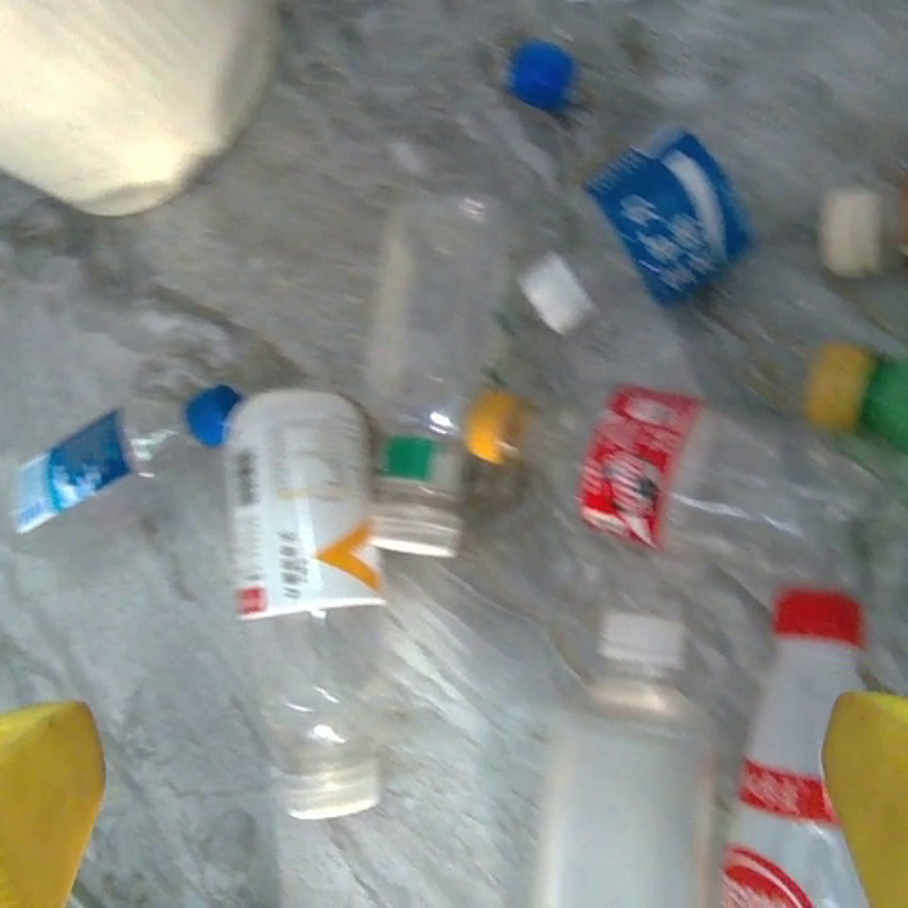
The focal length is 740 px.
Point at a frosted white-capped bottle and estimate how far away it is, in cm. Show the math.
Position in the image: (625, 827)
Edge pixels: (548, 758), (711, 764)
Size in the image = sqrt((711 - 548)^2 + (764 - 758)^2) = 163 px
Real size: about 5.6 cm
Depth = focal length * real size / size in the image = 740 * 5.6 / 163 = 25.4 cm
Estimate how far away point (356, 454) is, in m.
0.35
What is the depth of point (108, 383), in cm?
49.1
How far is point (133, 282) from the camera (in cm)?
50.4
